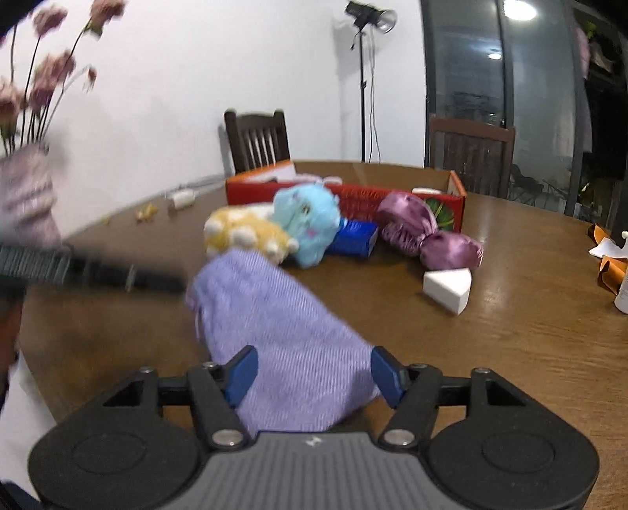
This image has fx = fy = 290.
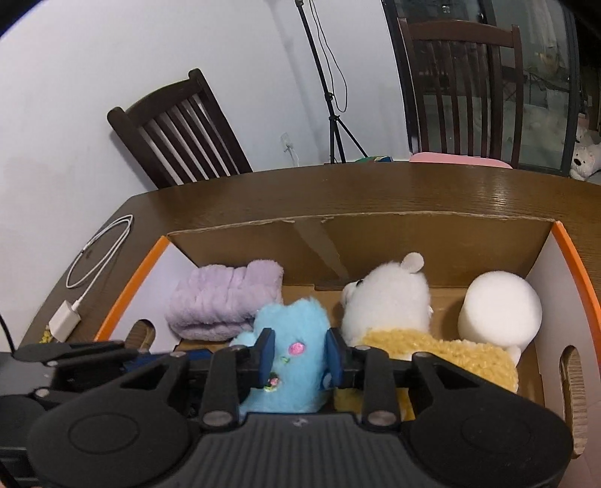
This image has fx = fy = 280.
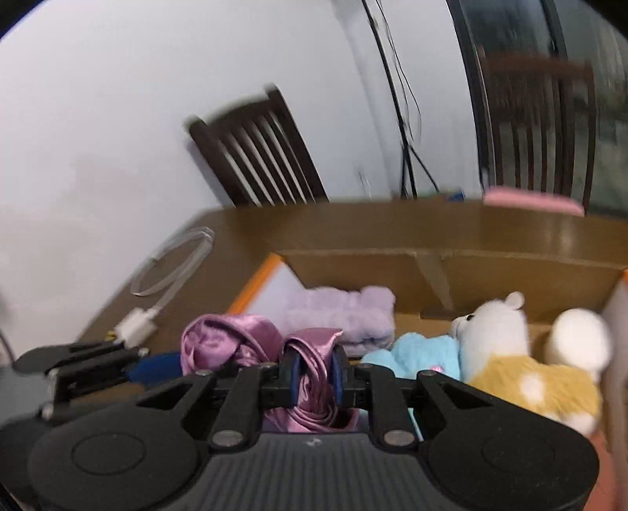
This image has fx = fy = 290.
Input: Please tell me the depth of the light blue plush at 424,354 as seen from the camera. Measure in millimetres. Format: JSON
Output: {"result_mm": 181}
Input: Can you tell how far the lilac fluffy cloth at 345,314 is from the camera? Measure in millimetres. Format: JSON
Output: {"result_mm": 241}
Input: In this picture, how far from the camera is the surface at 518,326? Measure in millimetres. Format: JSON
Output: {"result_mm": 165}
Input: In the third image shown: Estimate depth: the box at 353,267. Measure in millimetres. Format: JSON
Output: {"result_mm": 262}
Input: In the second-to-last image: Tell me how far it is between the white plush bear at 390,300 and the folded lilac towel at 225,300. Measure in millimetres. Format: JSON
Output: {"result_mm": 121}
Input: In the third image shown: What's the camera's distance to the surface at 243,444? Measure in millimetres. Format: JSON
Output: {"result_mm": 54}
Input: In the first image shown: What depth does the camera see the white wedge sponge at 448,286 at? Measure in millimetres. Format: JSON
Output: {"result_mm": 224}
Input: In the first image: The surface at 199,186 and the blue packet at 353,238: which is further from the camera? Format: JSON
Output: {"result": "surface at 199,186"}
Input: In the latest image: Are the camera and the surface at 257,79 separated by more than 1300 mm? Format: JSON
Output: {"result": false}
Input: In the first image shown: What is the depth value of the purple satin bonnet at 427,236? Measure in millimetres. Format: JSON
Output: {"result_mm": 285}
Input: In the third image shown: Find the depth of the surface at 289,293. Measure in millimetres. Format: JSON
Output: {"result_mm": 283}
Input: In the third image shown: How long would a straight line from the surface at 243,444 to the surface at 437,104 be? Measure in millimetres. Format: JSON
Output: {"result_mm": 1719}
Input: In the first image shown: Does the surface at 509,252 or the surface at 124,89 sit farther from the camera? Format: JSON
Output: {"result": "surface at 124,89"}
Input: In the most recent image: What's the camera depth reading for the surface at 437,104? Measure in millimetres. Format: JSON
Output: {"result_mm": 1269}
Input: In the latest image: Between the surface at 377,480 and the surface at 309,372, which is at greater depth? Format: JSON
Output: {"result": "surface at 309,372"}
